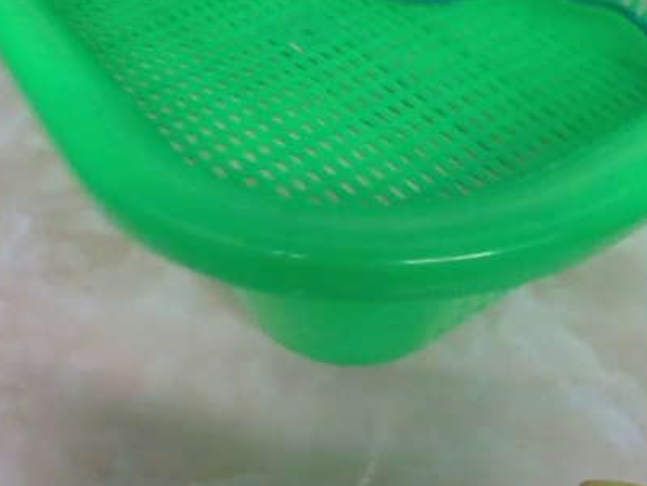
Measured point to point, the surface at 359,13 and the surface at 351,271 are 24.1 centimetres apart.
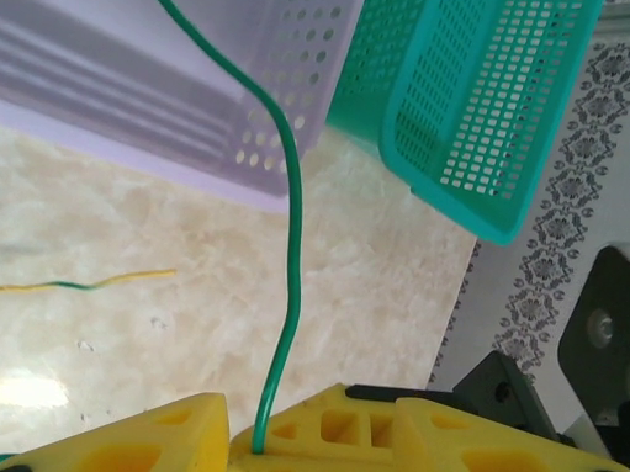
Measured point to point, the surface at 307,232 and the surface at 144,451 are 36.6 centimetres apart.
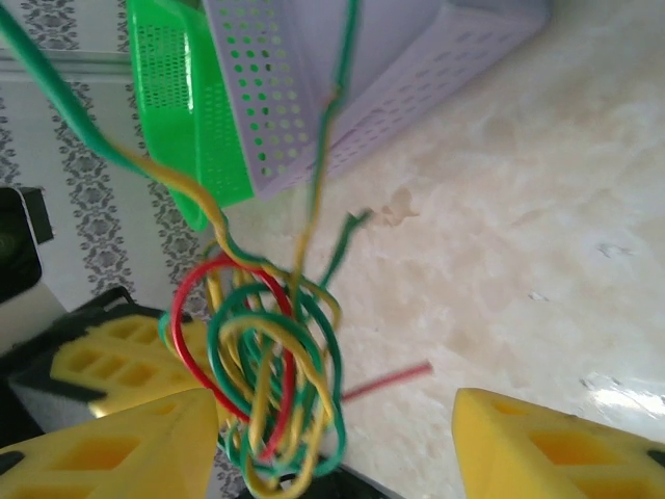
Measured point to point, the surface at 520,468 and the surface at 475,145 are 22.9 centimetres apart.
